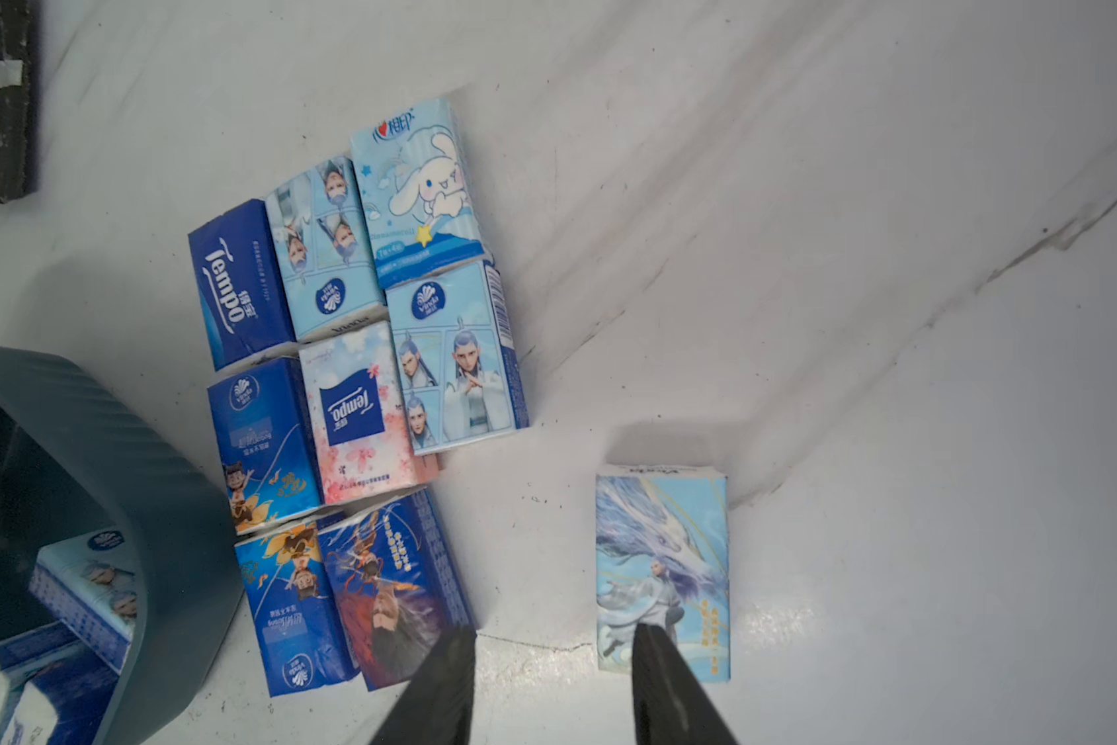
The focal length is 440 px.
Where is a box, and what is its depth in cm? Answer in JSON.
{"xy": [448, 315], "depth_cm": 19.8}
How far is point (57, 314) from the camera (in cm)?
30.6
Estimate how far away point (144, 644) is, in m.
0.19
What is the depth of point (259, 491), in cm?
22.2
